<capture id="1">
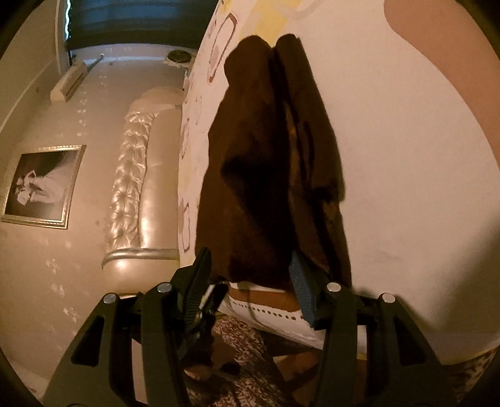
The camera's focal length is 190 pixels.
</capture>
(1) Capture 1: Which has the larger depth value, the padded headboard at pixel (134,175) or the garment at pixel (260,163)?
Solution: The padded headboard.
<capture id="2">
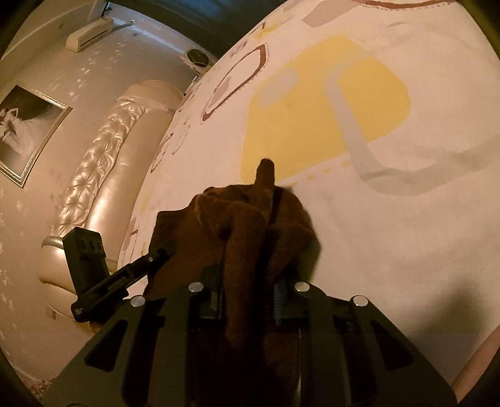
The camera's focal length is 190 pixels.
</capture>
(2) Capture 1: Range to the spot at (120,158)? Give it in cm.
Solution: 127.0cm.
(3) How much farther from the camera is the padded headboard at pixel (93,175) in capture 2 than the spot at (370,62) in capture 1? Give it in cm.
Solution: 87.5cm.
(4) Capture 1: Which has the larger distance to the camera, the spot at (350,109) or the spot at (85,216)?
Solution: The spot at (85,216).
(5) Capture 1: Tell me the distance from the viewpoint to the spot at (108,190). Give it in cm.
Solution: 131.7cm.
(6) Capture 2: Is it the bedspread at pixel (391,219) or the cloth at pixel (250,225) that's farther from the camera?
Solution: The cloth.
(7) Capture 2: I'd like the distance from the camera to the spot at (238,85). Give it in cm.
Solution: 34.1cm.
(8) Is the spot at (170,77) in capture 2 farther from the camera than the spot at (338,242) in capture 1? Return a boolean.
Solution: True
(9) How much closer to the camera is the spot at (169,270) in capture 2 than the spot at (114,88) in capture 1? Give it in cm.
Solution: 143.3cm.
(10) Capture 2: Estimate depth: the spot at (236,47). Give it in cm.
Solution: 78.4cm.
